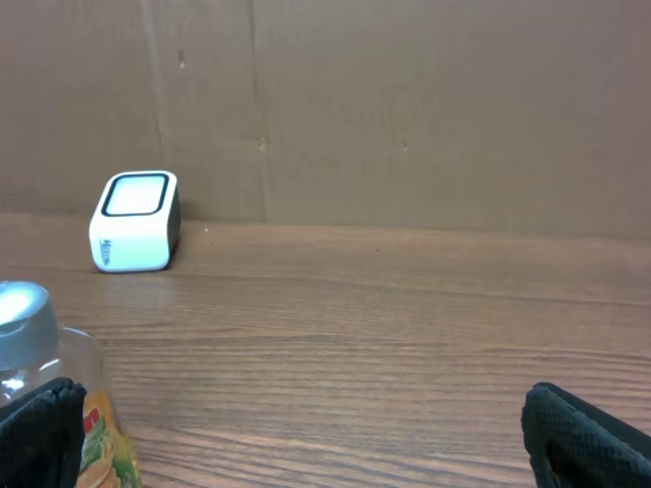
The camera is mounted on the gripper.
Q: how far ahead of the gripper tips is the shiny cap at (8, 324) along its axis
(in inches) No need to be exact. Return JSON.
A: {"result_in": 3}
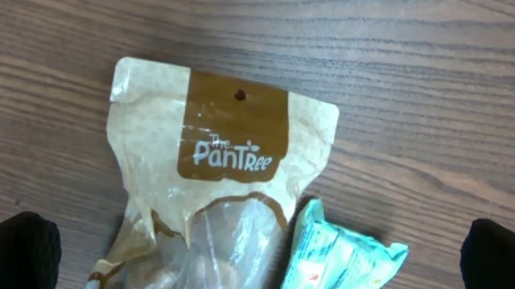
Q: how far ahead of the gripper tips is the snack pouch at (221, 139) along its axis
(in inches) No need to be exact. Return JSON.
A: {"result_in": 6}
